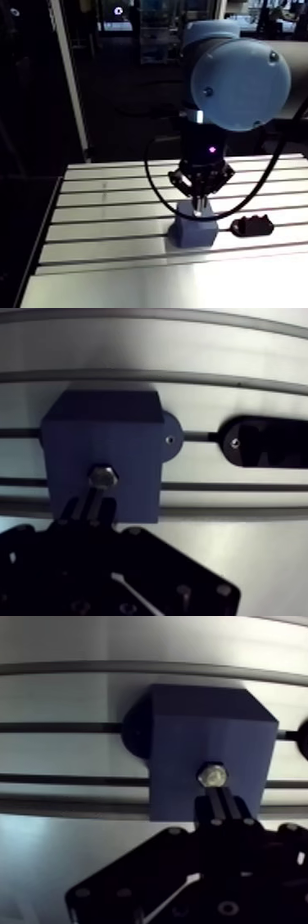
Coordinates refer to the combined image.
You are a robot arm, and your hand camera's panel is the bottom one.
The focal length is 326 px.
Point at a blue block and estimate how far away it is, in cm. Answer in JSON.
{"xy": [184, 733], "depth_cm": 18.4}
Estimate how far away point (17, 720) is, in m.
0.247
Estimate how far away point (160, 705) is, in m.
0.193
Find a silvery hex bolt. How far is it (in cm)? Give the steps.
Pixel: (212, 774)
Edges: (197, 775), (227, 775)
Apparent size = 227 - 197 = 30 px
True size ~ 1.9 cm
Depth = focal length * true size / apparent size = 326 * 1.9 / 30 = 20.6 cm
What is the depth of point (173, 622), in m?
0.216
